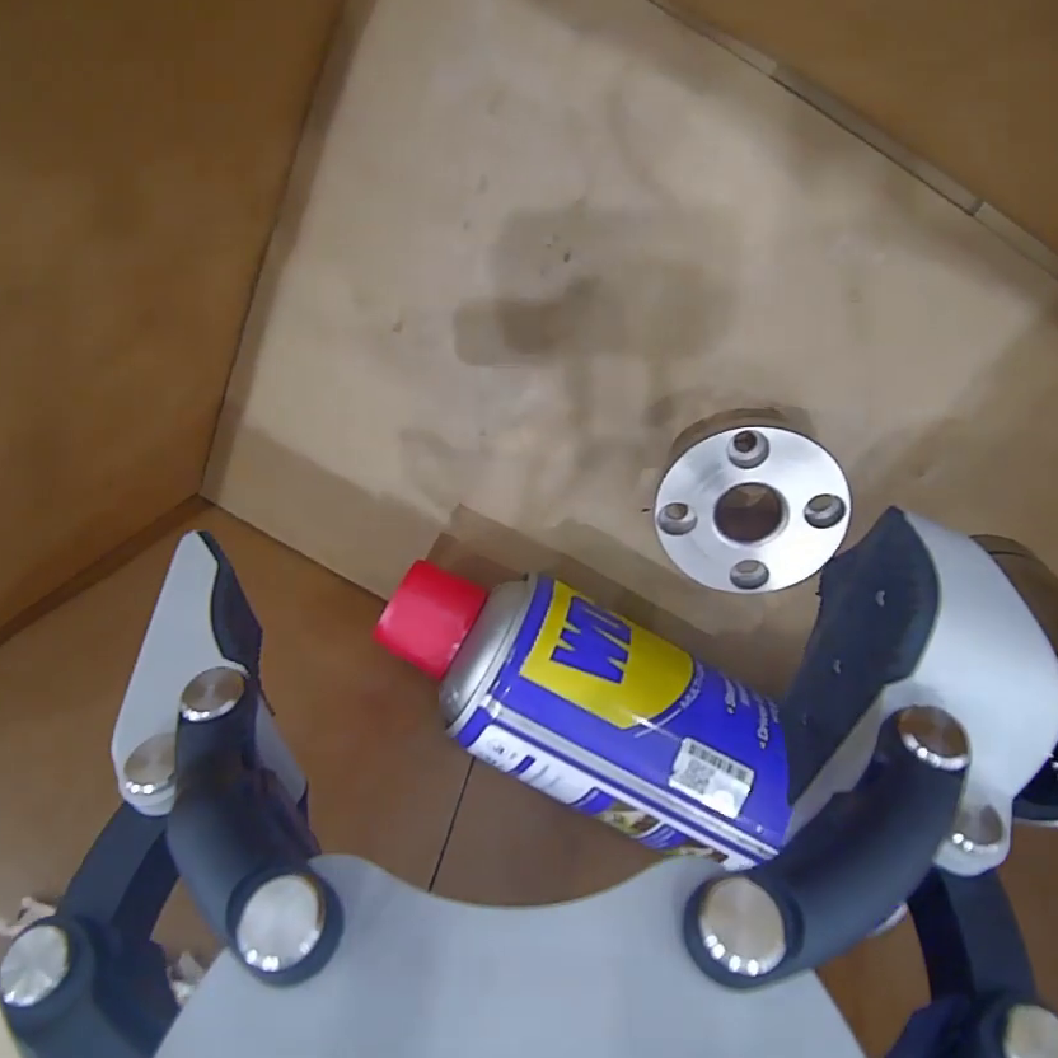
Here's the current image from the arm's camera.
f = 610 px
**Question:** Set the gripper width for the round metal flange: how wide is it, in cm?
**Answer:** 6.3cm

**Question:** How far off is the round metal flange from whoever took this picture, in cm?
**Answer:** 20.3cm

